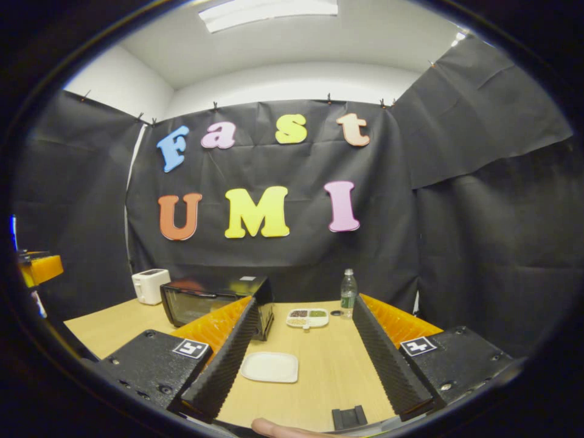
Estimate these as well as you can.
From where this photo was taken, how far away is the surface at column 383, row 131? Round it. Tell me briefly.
The camera is 106 cm from the surface at column 383, row 131.
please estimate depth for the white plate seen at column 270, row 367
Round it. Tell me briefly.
Its depth is about 35 cm.
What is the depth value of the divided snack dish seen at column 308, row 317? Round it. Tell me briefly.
I'd estimate 64 cm.
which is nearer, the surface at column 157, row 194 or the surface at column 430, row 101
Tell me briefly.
The nearer one is the surface at column 430, row 101.
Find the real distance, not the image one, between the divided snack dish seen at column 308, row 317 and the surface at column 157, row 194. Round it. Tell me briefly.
Best guess: 119 cm.
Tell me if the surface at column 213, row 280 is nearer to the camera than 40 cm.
no
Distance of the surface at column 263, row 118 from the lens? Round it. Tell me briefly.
Estimated at 114 cm.
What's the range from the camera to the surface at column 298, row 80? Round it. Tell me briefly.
128 cm.
